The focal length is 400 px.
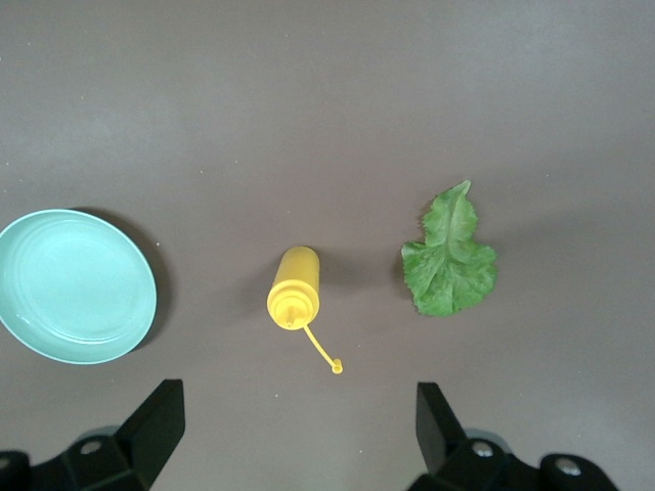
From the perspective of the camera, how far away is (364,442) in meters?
0.566

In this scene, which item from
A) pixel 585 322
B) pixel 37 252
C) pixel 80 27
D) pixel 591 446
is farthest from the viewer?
pixel 591 446

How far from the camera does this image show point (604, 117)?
1.487 feet

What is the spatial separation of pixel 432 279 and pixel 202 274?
287 mm

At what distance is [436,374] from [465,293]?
0.125 metres

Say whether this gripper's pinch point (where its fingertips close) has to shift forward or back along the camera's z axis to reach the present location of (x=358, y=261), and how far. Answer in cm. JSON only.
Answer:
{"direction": "forward", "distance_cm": 33.0}

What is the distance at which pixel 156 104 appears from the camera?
17.38 inches

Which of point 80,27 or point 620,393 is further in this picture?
point 620,393

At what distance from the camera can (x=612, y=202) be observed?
479mm

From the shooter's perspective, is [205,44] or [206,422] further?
[206,422]

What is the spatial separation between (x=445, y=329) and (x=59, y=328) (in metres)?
0.499

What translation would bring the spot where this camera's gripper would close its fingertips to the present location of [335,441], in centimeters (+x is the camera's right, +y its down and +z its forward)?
(1.8, 21.9, 40.0)

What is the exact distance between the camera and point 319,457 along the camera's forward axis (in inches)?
22.49

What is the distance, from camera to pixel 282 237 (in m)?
0.484

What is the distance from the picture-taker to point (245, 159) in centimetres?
45.9

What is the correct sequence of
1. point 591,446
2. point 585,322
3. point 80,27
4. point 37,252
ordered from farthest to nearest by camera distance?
point 591,446, point 585,322, point 37,252, point 80,27

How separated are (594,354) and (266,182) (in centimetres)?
49.3

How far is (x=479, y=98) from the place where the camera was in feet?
1.462

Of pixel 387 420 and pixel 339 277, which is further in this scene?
pixel 387 420

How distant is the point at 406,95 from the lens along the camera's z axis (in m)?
0.444

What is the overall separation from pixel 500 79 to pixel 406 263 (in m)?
0.234

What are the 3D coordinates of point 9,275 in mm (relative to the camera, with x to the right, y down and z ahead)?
(-390, 35, 477)

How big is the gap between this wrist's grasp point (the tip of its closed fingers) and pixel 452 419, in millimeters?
65

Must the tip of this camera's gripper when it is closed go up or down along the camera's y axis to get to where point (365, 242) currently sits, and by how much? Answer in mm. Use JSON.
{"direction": "up", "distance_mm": 65}

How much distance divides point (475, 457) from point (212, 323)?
45.7 centimetres

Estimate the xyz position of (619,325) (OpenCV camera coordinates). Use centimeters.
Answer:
(38.7, 10.5, 52.4)

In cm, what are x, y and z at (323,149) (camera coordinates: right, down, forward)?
(-0.7, -11.2, 45.8)
